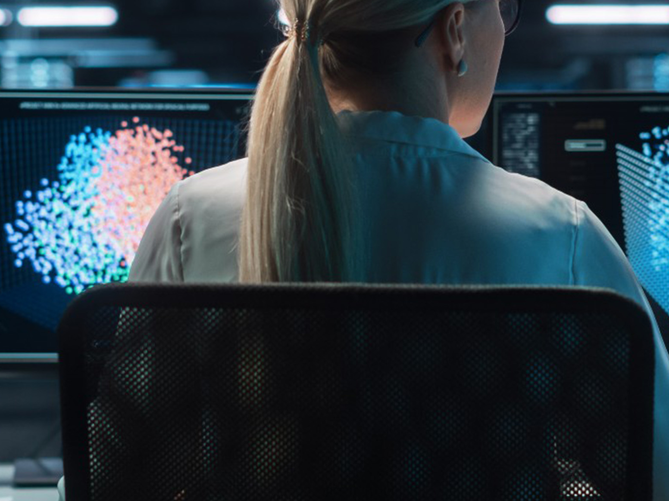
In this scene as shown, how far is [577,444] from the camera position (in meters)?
0.76

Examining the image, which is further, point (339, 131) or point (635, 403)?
point (339, 131)

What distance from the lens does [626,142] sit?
1.54m

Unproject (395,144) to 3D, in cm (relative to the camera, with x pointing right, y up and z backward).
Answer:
(5, 9, -93)

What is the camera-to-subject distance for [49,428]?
66.3 inches

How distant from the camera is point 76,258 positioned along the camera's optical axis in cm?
160

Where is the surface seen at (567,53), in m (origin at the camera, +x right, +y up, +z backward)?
(1.31, 1.11, -6.15)

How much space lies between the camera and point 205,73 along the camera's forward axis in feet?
21.4

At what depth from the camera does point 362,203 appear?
2.97ft

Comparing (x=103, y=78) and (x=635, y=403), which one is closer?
(x=635, y=403)

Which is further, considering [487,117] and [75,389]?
[487,117]

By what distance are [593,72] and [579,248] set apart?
5.21 m

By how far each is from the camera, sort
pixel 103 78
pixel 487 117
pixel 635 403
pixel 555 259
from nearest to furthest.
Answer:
pixel 635 403 < pixel 555 259 < pixel 487 117 < pixel 103 78

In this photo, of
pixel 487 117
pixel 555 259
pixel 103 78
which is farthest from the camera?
pixel 103 78

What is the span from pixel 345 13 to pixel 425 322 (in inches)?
12.2

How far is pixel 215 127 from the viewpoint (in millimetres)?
1588

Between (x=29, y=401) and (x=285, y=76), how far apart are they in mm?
6653

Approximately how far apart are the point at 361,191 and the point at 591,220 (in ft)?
0.63

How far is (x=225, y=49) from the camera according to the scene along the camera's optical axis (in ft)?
22.0

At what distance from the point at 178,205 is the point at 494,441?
37cm

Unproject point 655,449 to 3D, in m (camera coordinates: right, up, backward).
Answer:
(0.26, -0.16, -0.91)

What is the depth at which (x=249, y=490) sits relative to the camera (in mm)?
774
